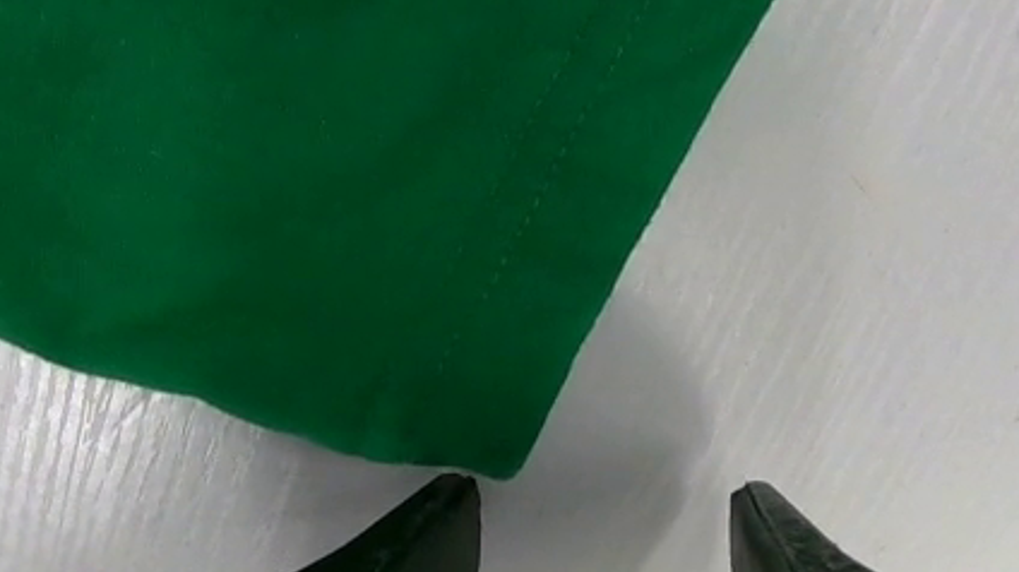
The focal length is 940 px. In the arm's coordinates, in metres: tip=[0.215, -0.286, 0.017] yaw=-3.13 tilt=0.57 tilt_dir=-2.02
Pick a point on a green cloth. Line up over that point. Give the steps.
Green cloth: at (284, 109)
Where the gripper would land: (591, 466)
Offset right in the image ≈ -0.040 m
Offset up in the image ≈ 0.059 m
Image right, in the arm's axes = (cos(yaw), sin(yaw)) = (cos(-3.13), sin(-3.13)) = (-1.000, -0.012)
Image up, in the arm's axes = (-sin(yaw), cos(yaw)) = (0.012, -1.000)
Move = offset right * image right + offset up * image up = -0.040 * (-1.000, -0.012) + 0.059 * (0.012, -1.000) = (0.041, -0.059) m
Goal = tip + move = (0.215, -0.286) + (0.041, -0.059) = (0.256, -0.345) m
Length of the move = sqrt(0.041^2 + (-0.059)^2) = 0.072 m
Already lined up (within 0.02 m)? 0.072 >= 0.02, so no
